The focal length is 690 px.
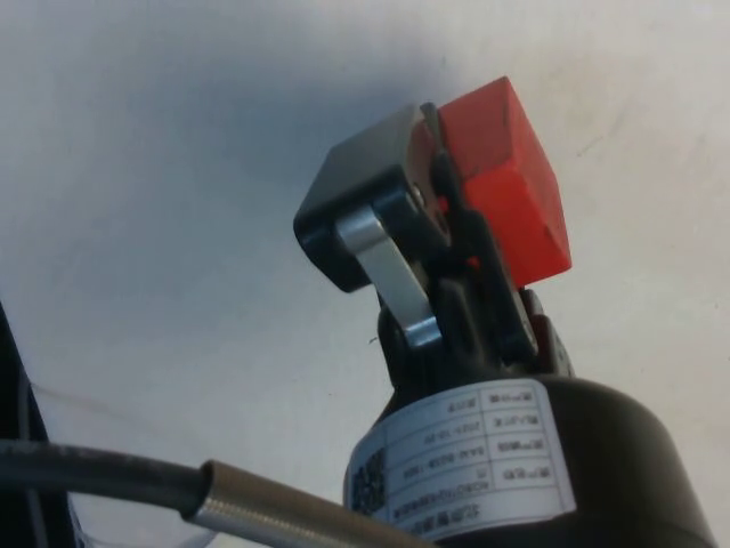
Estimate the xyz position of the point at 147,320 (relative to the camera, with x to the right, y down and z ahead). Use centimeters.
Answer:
(-13.3, 2.0, 42.1)

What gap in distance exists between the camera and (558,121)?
314mm

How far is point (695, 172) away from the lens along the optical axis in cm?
33.5

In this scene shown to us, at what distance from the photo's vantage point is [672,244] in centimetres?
37.0

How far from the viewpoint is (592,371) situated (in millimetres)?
454

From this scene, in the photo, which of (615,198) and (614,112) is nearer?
(614,112)

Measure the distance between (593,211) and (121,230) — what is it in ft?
0.801

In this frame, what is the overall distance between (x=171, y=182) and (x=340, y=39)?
113 millimetres

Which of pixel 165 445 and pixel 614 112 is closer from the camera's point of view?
pixel 614 112

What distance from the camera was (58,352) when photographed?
445 mm

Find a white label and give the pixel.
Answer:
[473,462]

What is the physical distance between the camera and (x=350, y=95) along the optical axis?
0.305 m

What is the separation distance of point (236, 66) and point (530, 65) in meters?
0.124

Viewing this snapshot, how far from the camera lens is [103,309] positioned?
414 mm

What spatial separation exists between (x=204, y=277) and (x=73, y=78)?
0.425 ft

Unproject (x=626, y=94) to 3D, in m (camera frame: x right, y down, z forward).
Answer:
(0.113, -0.083, 0.304)

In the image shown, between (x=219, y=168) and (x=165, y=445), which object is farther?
(x=165, y=445)

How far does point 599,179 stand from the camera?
33.9 cm
